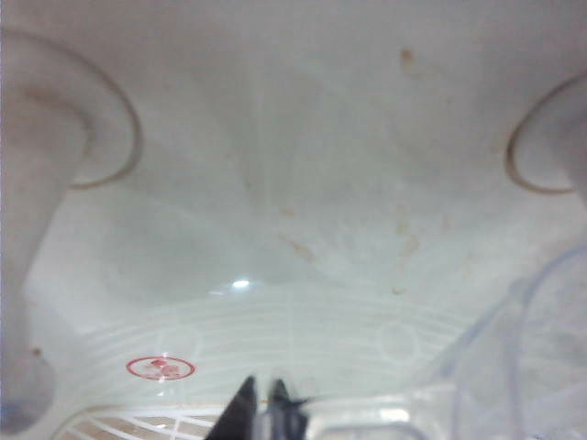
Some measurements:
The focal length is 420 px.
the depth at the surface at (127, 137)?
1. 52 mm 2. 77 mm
2.

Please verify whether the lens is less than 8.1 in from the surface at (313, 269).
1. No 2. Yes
2.

